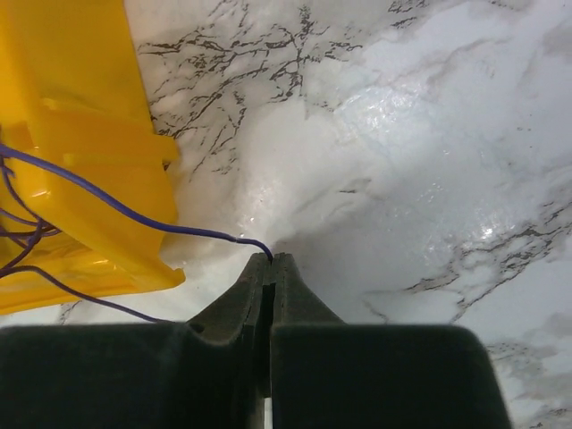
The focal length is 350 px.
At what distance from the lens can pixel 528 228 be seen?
0.135 metres

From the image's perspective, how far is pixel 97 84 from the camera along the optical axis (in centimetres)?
12.2

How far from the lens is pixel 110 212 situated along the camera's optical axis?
10.9 centimetres

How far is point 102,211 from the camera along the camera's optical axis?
0.105 meters

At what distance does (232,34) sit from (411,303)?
0.138 m

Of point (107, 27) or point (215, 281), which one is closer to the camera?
point (107, 27)

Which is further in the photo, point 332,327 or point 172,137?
point 172,137

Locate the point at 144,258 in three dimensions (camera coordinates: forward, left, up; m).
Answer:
(0.123, 0.050, -0.015)

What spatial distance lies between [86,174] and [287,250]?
3.36 inches

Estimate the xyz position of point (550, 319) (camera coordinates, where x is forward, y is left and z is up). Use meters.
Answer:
(0.138, -0.105, -0.041)

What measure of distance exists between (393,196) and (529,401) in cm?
10.3

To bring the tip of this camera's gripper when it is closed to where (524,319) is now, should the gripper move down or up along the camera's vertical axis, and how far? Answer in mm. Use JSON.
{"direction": "down", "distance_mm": 22}

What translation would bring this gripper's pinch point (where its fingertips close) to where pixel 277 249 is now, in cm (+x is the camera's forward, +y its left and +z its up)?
(0.9, -0.1, 0.5)

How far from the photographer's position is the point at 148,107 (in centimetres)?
16.1

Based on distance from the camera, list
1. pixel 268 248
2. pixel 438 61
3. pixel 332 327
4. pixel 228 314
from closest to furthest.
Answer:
pixel 332 327 → pixel 228 314 → pixel 438 61 → pixel 268 248

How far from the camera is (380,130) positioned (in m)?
0.142

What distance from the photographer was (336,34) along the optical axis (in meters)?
0.140

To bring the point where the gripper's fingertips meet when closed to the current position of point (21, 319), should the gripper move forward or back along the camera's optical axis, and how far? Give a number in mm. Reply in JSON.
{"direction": "forward", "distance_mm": 47}

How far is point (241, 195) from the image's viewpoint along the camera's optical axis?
0.158m

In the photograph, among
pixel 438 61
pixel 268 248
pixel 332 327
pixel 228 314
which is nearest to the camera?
pixel 332 327

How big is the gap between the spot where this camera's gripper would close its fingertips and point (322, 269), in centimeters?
2.2

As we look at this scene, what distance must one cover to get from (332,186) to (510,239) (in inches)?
2.90

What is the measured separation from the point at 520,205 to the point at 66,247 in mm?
183

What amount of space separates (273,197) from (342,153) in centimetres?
3.6

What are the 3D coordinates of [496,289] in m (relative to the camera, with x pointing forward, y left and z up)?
(0.141, -0.084, -0.029)

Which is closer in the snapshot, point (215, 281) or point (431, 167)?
point (431, 167)

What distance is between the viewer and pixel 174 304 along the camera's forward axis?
17.3 centimetres
